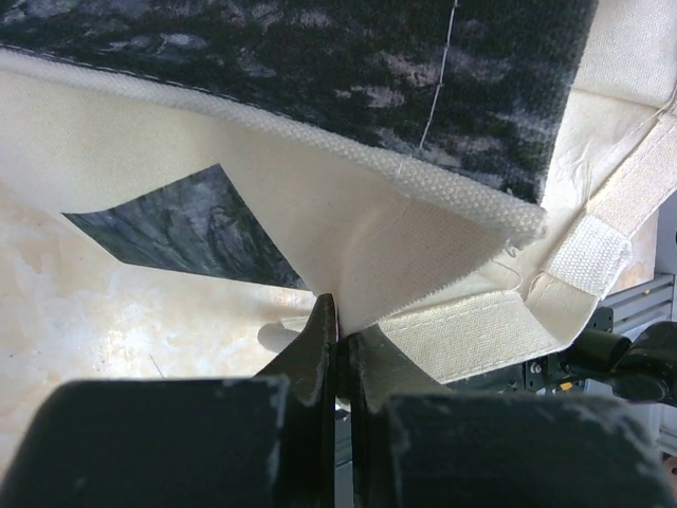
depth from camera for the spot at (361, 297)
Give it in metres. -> around 0.104 metres
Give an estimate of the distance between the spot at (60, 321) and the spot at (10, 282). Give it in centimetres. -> around 3.4 centimetres
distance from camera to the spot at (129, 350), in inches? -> around 10.5 inches
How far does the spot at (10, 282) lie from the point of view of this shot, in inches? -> around 9.0 inches
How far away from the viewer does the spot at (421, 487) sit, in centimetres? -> around 2.9 centimetres
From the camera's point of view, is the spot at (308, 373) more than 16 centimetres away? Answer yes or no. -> no
